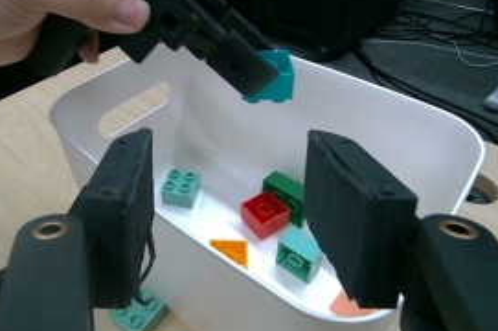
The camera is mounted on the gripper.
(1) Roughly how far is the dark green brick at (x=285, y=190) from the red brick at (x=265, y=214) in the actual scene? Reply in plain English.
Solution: They're about 0.029 metres apart.
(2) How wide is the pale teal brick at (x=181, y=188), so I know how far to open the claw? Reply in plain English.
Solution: 0.033 metres
